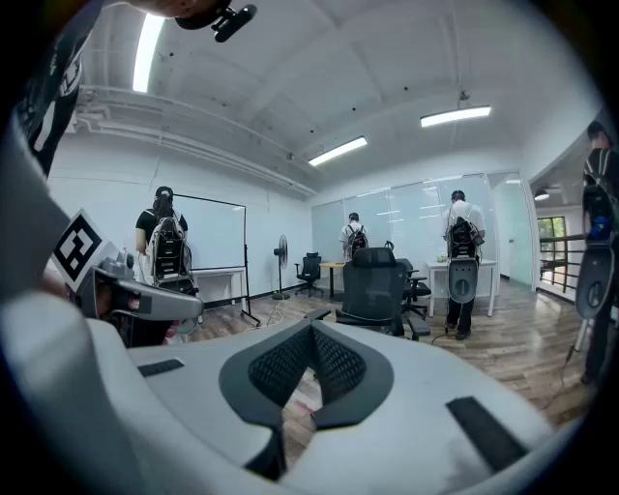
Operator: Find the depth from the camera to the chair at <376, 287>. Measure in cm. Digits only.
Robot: 106
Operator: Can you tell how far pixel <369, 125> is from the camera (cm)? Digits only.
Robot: 254
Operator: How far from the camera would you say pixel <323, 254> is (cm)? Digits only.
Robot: 418
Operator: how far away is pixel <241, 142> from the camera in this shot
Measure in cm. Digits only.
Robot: 281
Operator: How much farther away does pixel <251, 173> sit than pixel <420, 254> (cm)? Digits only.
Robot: 39
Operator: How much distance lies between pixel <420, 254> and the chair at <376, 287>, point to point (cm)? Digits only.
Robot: 238
